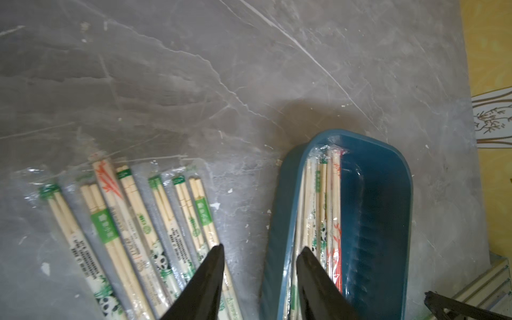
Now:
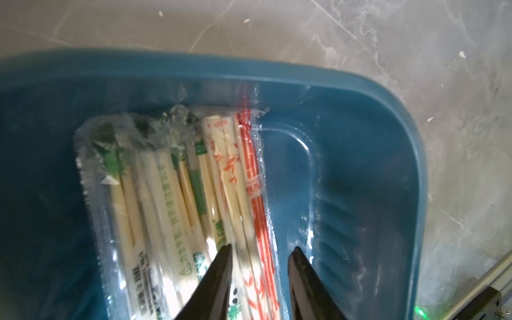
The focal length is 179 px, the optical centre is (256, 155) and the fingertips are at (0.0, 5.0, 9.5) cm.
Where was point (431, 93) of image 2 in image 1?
[412, 162]
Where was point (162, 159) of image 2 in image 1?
[318, 161]
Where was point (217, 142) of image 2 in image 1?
[334, 159]
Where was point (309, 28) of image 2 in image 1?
[360, 122]
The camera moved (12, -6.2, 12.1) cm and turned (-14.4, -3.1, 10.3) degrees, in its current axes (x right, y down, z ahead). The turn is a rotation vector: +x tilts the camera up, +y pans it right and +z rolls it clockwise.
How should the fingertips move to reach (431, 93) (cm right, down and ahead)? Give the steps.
Match in image 1: (412, 162)
Lens distortion: small
Without the rotation = (412, 162) rotated by (14.4, 3.1, -10.3) degrees = (432, 84)
Parallax in y = 84 - 93 = -9 px, too small to triangulate
Estimated depth ≈ 16.4 cm
Right of the camera ≈ 16.1 cm
Down from the camera ≈ -5.3 cm
Offset = (right, down, depth) - fingertips = (16.1, -5.3, 16.4) - (0.0, 5.0, 9.5) = (16.1, -10.3, 6.9) cm
If I closed now, would that point be between the fingertips? no
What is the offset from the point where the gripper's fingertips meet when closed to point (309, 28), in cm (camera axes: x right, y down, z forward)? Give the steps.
Match in image 1: (360, 122)
Lens distortion: small
Without the rotation = (360, 122) rotated by (14.4, 3.1, -10.3) degrees = (372, 48)
Parallax in x = 372 - 309 = 63 px
Pixels from centre = 372 - 256 = 116 px
Depth = (focal length · move right - pixels from centre · move ahead) / parallax = (179 · 12 - 116 · 12.1) / 63 = (2148 - 1403.6) / 63 = 744.4 / 63 = 11.8 cm
Right of the camera ≈ 3.5 cm
Down from the camera ≈ -7.8 cm
Offset = (right, down, depth) - fingertips = (3.5, -7.8, 11.8) - (0.0, 5.0, 9.5) = (3.5, -12.8, 2.3) cm
If I closed now, would that point be between the fingertips? no
